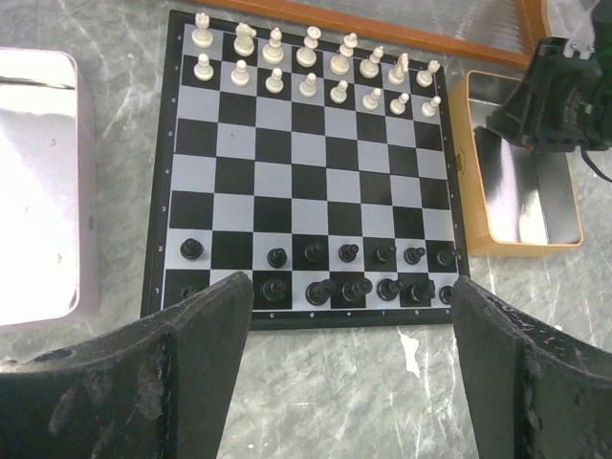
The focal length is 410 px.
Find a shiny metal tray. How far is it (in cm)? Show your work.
Location: (21, 182)
Edges: (30, 50), (30, 322)
Apparent size = 322 − 50 = 272 px
Actual size ≈ 19.3 cm
Depth = focal length × actual size / apparent size = 410 × 19.3 / 272 = 29.1 cm
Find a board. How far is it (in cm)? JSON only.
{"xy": [293, 157], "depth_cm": 36.8}
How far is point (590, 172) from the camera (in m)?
0.526
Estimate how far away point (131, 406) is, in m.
0.074
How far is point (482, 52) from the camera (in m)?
0.483
